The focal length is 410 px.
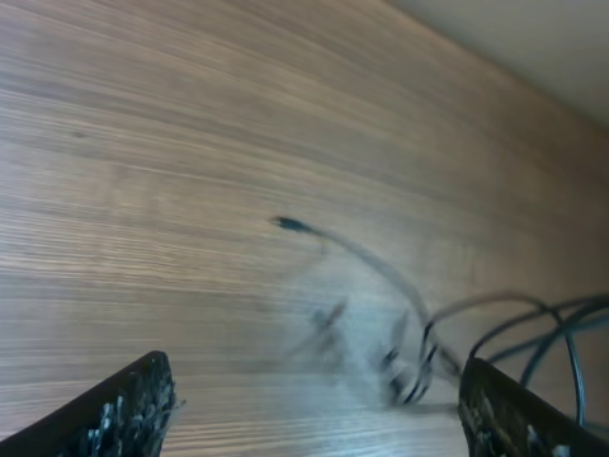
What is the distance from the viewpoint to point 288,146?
44.9 cm

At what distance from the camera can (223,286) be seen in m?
0.410

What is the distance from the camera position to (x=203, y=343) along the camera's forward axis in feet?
1.307

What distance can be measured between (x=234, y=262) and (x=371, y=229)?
0.177 meters

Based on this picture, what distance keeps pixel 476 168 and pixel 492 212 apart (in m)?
0.075

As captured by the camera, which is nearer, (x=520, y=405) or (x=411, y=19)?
(x=520, y=405)

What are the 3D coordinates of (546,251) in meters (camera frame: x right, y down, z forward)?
(0.415, 0.040, 0.685)

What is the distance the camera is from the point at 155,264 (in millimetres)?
379

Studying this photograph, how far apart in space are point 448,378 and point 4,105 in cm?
57.8

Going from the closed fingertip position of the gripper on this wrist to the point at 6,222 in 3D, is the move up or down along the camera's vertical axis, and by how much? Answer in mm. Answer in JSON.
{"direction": "up", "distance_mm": 38}

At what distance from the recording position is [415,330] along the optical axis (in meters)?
0.532

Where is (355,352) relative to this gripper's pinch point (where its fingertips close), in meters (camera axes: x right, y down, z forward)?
(0.058, 0.113, 0.390)

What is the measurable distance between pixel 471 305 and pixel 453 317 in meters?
0.041

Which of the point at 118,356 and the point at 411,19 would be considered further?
the point at 411,19

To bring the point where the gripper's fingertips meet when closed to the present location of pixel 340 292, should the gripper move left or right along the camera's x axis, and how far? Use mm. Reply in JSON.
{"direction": "right", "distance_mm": 39}

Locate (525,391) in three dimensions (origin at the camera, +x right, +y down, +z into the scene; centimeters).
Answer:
(4.0, 2.9, 7.2)

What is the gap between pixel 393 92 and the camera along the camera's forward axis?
0.526 m

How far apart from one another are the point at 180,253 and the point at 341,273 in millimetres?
184

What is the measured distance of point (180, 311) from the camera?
389mm

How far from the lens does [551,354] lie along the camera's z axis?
68.4 cm

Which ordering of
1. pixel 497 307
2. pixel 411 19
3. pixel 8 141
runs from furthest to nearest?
pixel 497 307, pixel 411 19, pixel 8 141

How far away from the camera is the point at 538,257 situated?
2.212 feet

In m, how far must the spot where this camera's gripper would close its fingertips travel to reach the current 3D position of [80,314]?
0.319

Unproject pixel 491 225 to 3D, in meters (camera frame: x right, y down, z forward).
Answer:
(0.286, -0.005, 0.614)

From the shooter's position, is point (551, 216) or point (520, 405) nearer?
point (520, 405)

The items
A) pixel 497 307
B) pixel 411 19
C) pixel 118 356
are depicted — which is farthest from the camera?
pixel 497 307
